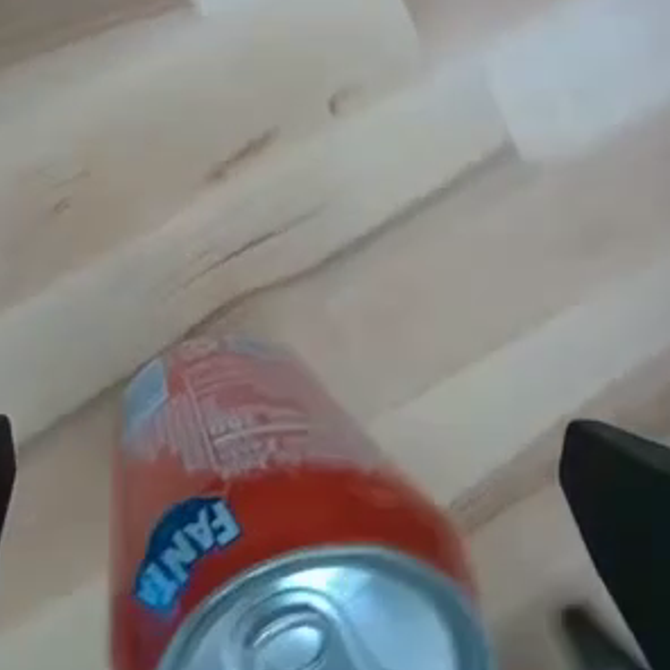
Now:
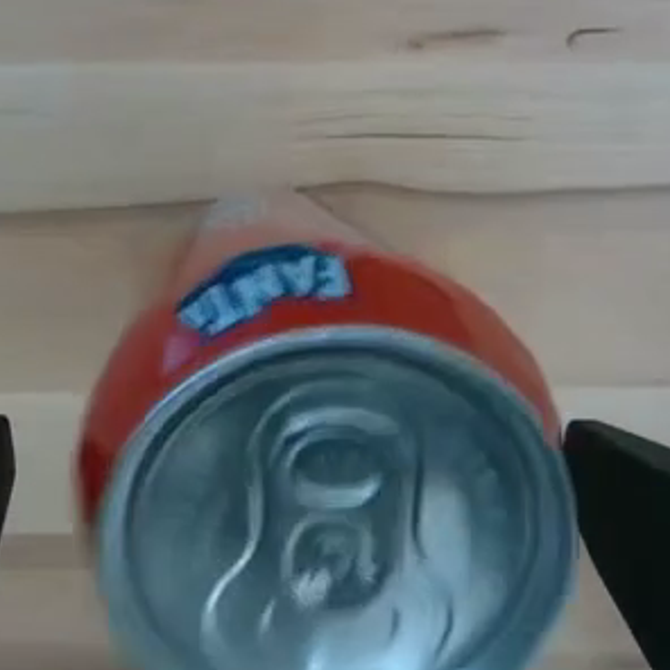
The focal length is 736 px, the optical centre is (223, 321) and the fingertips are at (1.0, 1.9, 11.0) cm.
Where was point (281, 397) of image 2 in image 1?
[230, 625]
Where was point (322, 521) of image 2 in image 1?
out of view
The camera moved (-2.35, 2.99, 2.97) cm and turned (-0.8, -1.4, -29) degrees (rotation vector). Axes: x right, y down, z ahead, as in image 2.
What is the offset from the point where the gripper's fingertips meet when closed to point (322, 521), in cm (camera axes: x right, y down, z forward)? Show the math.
Match in image 1: out of view, so can't triangulate
Estimated depth ≈ 9.2 cm
Right of the camera = (x − centre x) × depth / focal length = (322 − 223) × 9.2 / 736 = 1.2 cm
Down from the camera = (y − centre y) × depth / focal length = (521 − 321) × 9.2 / 736 = 2.5 cm
From the fingertips = (right, down, depth) − fingertips = (1.2, 2.5, 9.2) − (1.0, 1.9, 11.0) = (0.2, 0.6, -1.8) cm
Is that point where the fingertips would close? yes
